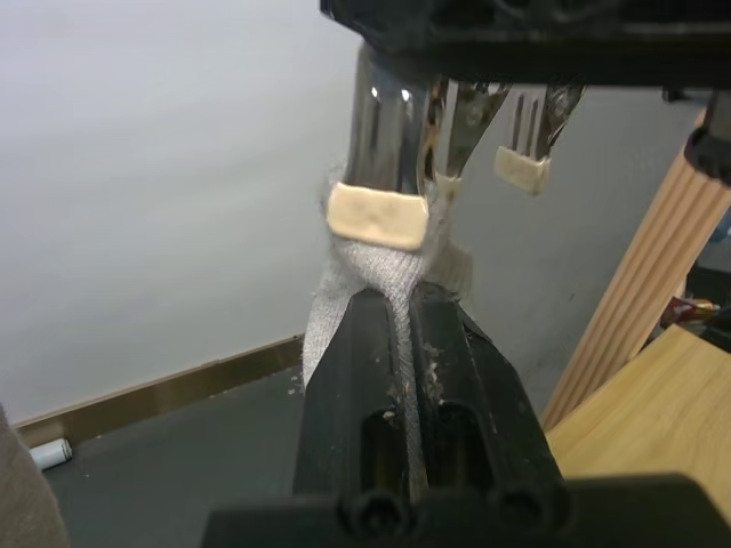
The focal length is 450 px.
The distance separating the soft grey sock at column 371, row 266 and the metal clip at column 388, row 137 is roughly 1 inch.
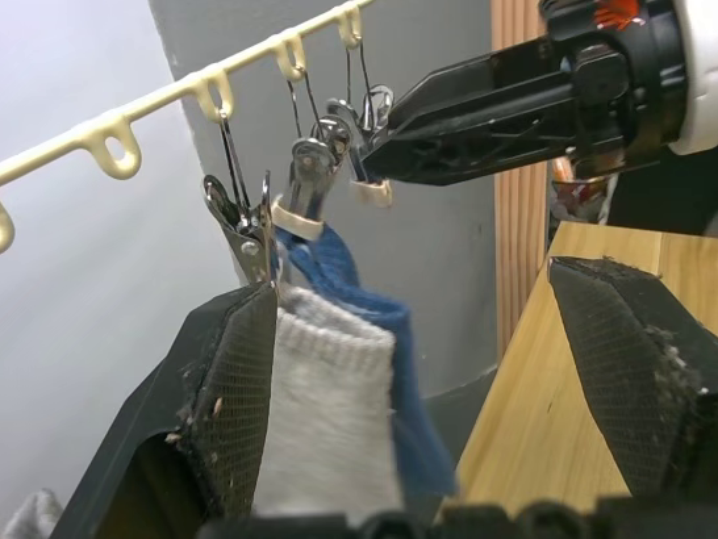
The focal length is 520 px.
The distance separating pixel column 579, row 339 and pixel column 382, row 151 is roughly 4 inches.
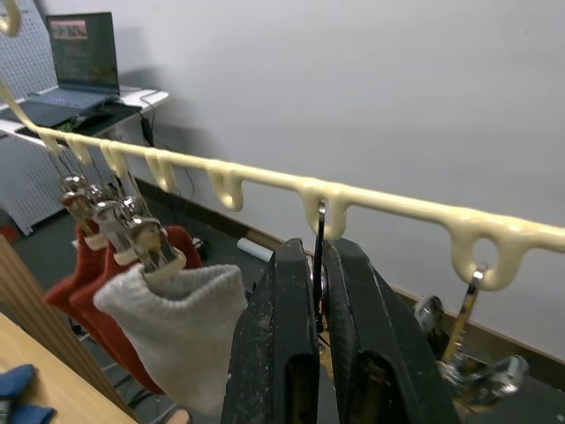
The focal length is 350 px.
The distance separating pixel column 6, row 289 and the free clip at column 318, row 231 is roughly 21 inches.
